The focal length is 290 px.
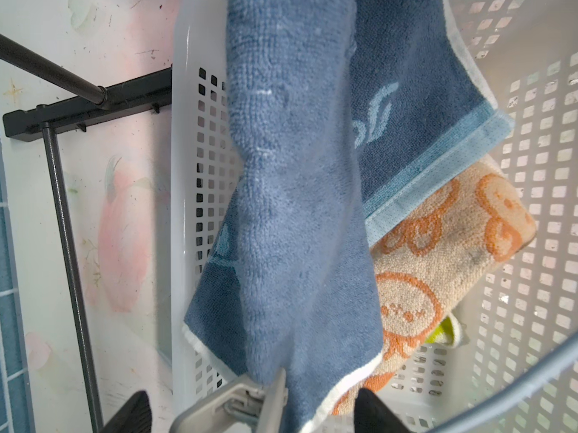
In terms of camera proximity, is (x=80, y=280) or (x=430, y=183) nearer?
(x=430, y=183)

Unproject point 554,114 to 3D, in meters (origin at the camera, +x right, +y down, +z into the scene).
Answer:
(0.177, -0.063, 0.223)

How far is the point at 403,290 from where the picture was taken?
200mm

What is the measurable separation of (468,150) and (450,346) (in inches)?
6.24

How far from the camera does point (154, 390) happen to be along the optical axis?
0.327 m

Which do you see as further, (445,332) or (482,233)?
(445,332)

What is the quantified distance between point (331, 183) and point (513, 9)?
18.3 cm

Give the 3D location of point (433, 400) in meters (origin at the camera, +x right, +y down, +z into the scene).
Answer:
(0.130, 0.158, 0.272)

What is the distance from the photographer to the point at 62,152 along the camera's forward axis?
0.327 m

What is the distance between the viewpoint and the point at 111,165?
1.043 feet

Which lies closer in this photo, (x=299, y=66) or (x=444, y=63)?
(x=299, y=66)

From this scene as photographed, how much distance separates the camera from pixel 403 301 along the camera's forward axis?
201mm

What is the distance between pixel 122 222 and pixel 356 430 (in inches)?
12.79

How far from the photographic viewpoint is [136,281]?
322 mm

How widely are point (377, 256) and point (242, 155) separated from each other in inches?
6.19

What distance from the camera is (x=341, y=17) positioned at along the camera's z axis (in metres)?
0.087

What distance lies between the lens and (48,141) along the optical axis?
1.005ft

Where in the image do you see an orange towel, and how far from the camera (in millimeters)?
(428, 267), 195 millimeters
